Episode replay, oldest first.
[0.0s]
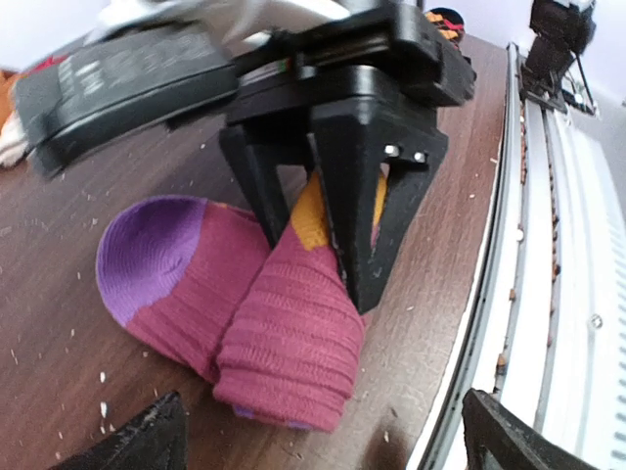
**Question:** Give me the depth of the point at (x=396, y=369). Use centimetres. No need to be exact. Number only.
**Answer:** 14

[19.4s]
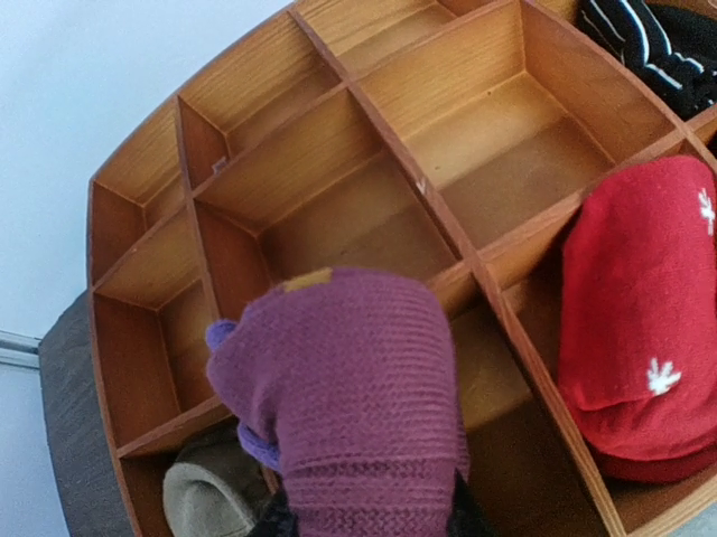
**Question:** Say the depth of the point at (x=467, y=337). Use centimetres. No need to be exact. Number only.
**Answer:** 13

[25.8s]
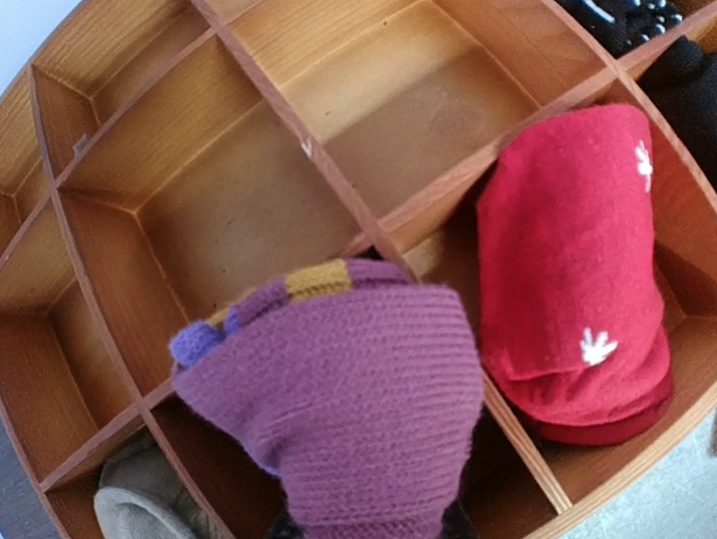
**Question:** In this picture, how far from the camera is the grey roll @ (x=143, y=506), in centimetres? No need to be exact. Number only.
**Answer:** 9

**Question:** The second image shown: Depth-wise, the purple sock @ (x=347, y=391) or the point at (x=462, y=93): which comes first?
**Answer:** purple sock @ (x=347, y=391)

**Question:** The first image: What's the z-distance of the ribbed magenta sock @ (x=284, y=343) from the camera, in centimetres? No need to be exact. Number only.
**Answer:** 10

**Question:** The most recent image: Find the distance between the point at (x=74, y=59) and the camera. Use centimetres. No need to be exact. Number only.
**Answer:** 14

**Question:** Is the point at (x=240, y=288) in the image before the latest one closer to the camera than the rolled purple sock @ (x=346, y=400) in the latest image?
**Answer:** No.

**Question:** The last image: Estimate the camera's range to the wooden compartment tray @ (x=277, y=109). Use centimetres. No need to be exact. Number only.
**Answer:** 10

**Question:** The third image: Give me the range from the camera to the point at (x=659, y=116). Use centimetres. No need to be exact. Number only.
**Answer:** 8

